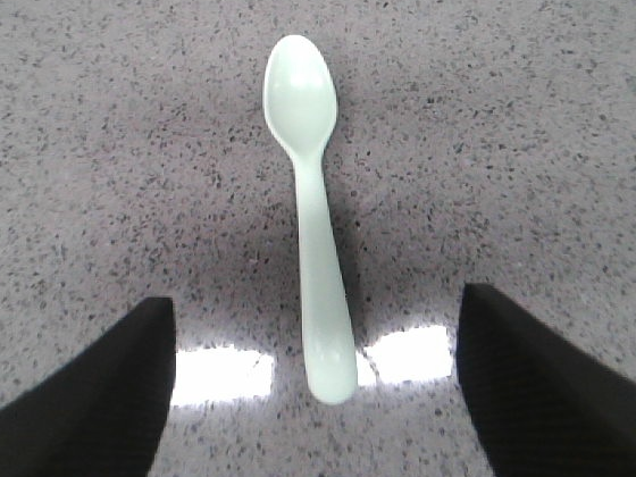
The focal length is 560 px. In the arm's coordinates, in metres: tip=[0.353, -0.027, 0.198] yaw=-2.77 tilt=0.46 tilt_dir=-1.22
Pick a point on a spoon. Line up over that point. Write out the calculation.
Spoon: pixel (310, 211)
Where the gripper would land: (305, 281)
Gap right in the picture ≈ 0.002 m
Gap up in the picture ≈ 0.029 m
Picture right, in the arm's axes = (cos(yaw), sin(yaw)) = (cos(-2.77), sin(-2.77)) = (-0.932, -0.363)
Picture up, in the arm's axes = (-sin(yaw), cos(yaw)) = (0.363, -0.932)
Move = gap right · picture right + gap up · picture up = 0.002 · (-0.932, -0.363) + 0.029 · (0.363, -0.932) = (0.009, -0.028) m
New position = tip + move = (0.353, -0.027) + (0.009, -0.028) = (0.362, -0.055) m
Distance to move = √(0.009² + (-0.028)²) = 0.029 m
Already lined up (within 0.02 m)? 0.029 ≥ 0.02, so no
